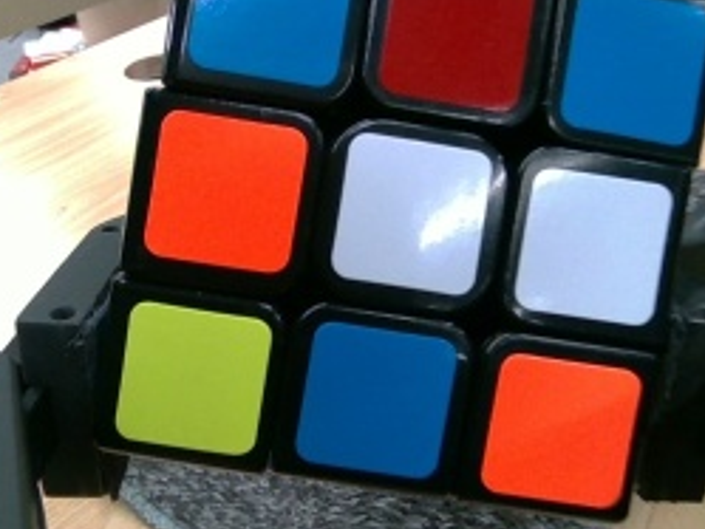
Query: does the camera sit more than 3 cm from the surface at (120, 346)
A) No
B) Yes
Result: B
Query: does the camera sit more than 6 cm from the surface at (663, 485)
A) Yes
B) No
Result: A
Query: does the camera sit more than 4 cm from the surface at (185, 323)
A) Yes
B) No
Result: A
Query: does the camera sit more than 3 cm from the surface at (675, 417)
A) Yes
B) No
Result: A
